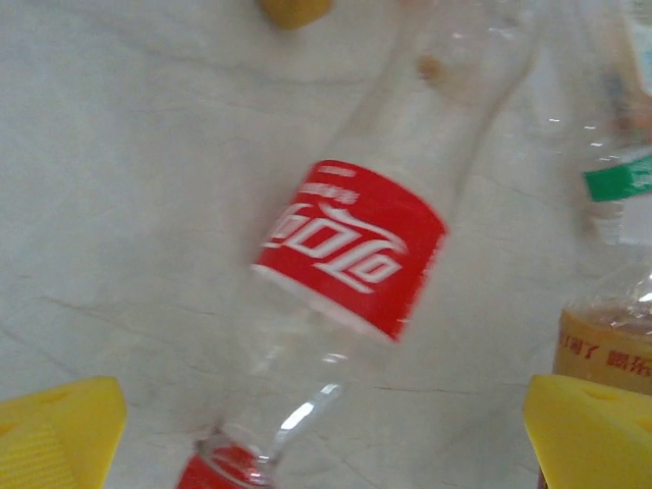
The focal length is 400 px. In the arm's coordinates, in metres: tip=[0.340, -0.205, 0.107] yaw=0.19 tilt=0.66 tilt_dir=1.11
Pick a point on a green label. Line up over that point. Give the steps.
Green label: at (626, 180)
Spot straight below the gripper: (237, 339)
Offset right in the picture ≈ 0.196 m
Offset up in the picture ≈ 0.074 m
Picture right, in the arm's axes = (cos(yaw), sin(yaw)) = (cos(0.19), sin(0.19)) = (0.982, 0.189)
Picture up, in the arm's axes = (-sin(yaw), cos(yaw)) = (-0.189, 0.982)
Move = offset right × picture right + offset up × picture up = 0.196 × (0.982, 0.189) + 0.074 × (-0.189, 0.982) = (0.178, 0.110) m
Goal = tip + move = (0.340, -0.205) + (0.178, 0.110) = (0.518, -0.095) m
Distance to move = √(0.178² + 0.110²) = 0.209 m
Lined up before moving (within 0.02 m)? 0.209 ≥ 0.02, so no
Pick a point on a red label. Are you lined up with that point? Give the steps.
Red label: at (357, 239)
Spot straight below the gripper: (237, 339)
Offset right in the picture ≈ 0.024 m
Offset up in the picture ≈ 0.039 m
Picture right, in the arm's axes = (cos(yaw), sin(yaw)) = (cos(0.19), sin(0.19)) = (0.982, 0.189)
Picture up, in the arm's axes = (-sin(yaw), cos(yaw)) = (-0.189, 0.982)
Move = offset right × picture right + offset up × picture up = 0.024 × (0.982, 0.189) + 0.039 × (-0.189, 0.982) = (0.016, 0.043) m
Goal = tip + move = (0.340, -0.205) + (0.016, 0.043) = (0.356, -0.162) m
Distance to move = √(0.016² + 0.043²) = 0.046 m
Lined up (within 0.02 m)? 0.046 ≥ 0.02, so no
